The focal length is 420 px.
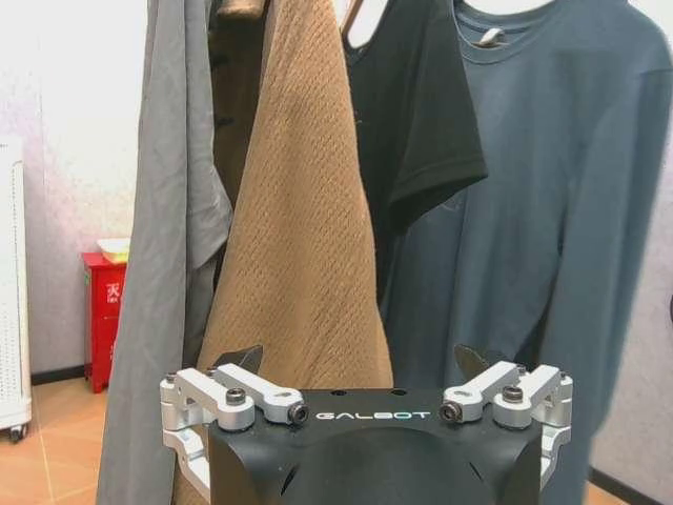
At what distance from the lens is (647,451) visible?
53.54 inches

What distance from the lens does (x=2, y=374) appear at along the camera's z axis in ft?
4.056

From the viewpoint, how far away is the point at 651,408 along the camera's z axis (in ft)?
4.421

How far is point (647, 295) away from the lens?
134.1 cm

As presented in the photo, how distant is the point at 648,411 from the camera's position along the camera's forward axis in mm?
1353
